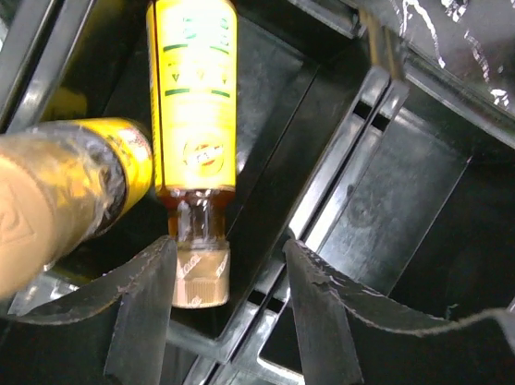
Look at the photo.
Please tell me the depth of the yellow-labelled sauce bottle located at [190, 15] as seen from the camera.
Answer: Roughly 15.5 centimetres.
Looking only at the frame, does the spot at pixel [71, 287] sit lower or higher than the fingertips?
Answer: Lower.
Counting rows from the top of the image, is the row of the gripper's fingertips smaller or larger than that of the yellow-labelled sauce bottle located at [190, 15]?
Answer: Larger.
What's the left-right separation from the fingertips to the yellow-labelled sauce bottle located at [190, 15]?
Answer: 1.9 centimetres to the left.
